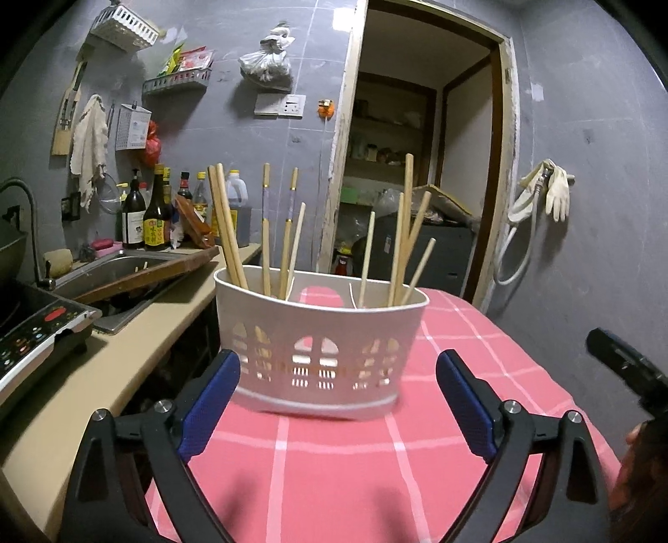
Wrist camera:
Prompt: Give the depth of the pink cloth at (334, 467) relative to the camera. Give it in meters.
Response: 0.171 m

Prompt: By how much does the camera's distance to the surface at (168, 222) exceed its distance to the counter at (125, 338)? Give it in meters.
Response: 0.402 m

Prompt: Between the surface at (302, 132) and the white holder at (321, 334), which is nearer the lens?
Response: the white holder at (321, 334)

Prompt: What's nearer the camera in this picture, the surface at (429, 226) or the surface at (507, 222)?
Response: the surface at (507, 222)

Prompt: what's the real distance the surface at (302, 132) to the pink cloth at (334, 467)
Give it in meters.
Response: 0.884 m

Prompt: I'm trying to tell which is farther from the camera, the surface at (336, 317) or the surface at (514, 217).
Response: the surface at (514, 217)

